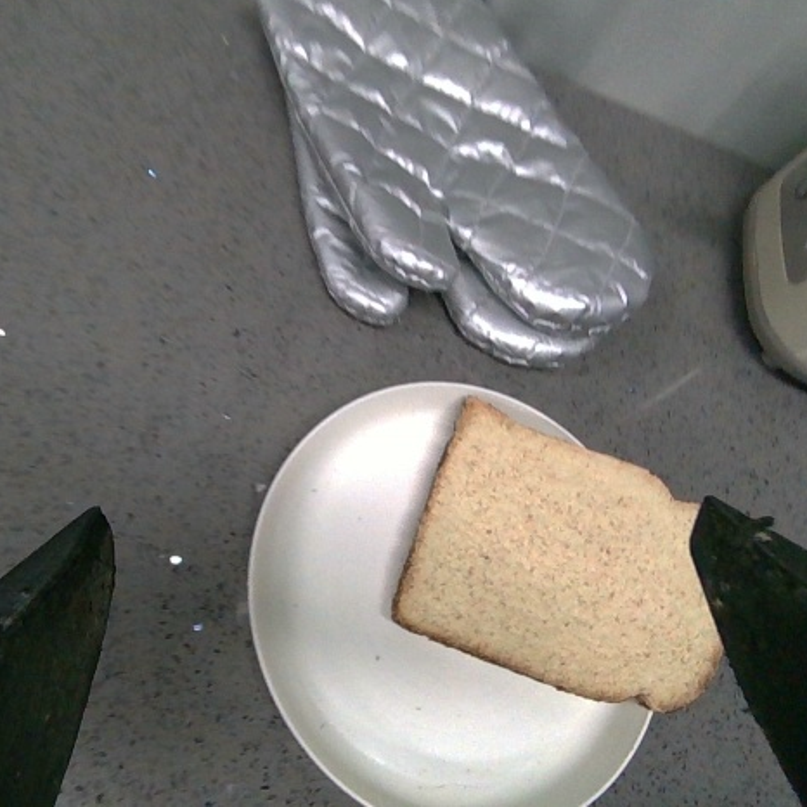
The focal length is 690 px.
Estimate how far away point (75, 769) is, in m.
0.243
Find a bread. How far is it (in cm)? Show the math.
Pixel: (549, 568)
Endpoints: (534, 677), (619, 459)
Span in the image = sqrt((619 - 534)^2 + (677 - 459)^2) = 234 px
True span: about 10.6 cm
Distance = focal length * true span / span in the image = 690 * 10.6 / 234 = 31.3 cm
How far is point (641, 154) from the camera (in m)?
0.472
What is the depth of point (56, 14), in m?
0.396
